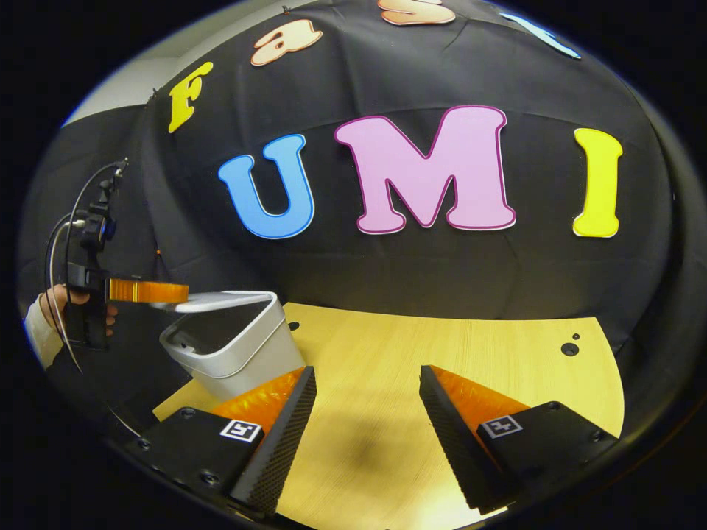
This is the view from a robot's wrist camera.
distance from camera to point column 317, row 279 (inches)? about 31 in
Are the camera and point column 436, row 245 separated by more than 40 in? no
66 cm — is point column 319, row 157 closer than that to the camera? yes
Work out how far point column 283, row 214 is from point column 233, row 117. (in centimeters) about 40 cm
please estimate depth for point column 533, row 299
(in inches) about 20 in
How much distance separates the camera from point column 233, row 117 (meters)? about 0.50 m
